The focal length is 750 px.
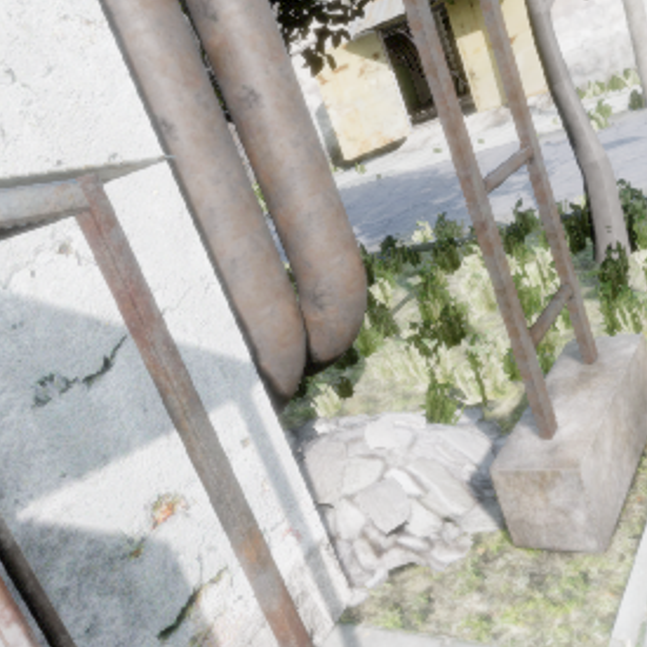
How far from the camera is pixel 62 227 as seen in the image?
139 inches

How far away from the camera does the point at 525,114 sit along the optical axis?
16.0 ft

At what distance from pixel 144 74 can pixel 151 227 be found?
1.38 meters

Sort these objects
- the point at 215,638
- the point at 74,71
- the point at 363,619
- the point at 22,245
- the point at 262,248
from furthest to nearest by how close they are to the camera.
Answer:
the point at 262,248, the point at 363,619, the point at 215,638, the point at 74,71, the point at 22,245

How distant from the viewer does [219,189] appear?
502cm

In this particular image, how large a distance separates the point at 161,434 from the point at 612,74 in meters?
23.6

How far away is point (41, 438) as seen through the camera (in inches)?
131

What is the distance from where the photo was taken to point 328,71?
26624 millimetres

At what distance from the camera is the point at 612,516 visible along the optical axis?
14.9 feet

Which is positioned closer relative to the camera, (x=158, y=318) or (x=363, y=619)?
(x=158, y=318)

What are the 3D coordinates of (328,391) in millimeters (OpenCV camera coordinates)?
(54, 692, 7690)

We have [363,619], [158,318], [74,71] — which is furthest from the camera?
[363,619]

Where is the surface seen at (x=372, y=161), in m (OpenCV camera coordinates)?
(1.88, -6.12, 28.23)

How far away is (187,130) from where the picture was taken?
4887mm

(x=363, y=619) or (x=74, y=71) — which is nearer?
(x=74, y=71)

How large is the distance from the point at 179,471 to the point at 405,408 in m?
3.67

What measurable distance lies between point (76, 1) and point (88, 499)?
2.41 metres

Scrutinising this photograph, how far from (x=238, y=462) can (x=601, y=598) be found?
2126mm

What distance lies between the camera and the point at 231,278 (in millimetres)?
5172

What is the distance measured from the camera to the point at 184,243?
4.10 m

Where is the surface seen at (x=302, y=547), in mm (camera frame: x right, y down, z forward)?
(-124, 1349, 4562)

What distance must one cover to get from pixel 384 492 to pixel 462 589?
35.1 inches

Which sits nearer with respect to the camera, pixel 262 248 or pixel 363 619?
pixel 363 619
